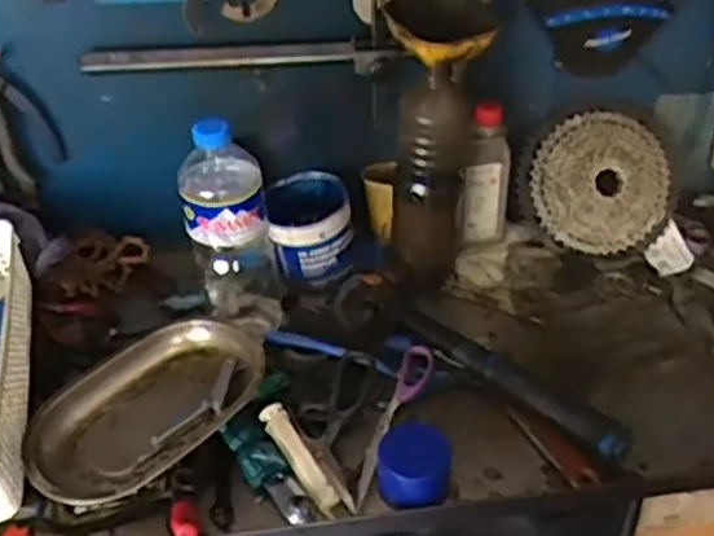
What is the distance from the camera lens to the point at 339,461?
2.512 ft

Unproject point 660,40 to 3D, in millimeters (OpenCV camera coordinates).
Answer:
(337, -253, 907)

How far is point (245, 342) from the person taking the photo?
790 mm

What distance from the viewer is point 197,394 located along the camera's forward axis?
0.778m

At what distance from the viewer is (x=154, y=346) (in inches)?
31.90

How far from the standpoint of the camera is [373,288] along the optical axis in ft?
2.923

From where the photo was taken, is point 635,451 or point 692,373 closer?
point 635,451

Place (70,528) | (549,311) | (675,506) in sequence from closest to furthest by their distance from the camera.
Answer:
1. (70,528)
2. (675,506)
3. (549,311)

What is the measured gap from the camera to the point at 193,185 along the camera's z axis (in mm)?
764

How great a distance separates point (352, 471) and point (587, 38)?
508 millimetres

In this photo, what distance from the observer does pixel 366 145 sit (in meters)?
0.936

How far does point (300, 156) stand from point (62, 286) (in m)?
0.305

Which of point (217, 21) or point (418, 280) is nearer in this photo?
point (217, 21)

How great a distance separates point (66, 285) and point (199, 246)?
245 millimetres

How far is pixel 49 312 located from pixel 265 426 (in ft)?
1.015

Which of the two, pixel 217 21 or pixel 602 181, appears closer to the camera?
pixel 217 21

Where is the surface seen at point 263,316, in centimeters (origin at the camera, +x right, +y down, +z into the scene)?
(-10.1, 5.2, 89.9)

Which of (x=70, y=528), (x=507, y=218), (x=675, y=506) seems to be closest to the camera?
(x=70, y=528)

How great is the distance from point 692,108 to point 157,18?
0.616m

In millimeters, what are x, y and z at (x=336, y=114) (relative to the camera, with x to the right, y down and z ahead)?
(-22, -168, 909)

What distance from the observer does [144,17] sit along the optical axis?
2.707 ft

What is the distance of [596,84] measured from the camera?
3.063 ft

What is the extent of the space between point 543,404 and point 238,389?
28.9 cm
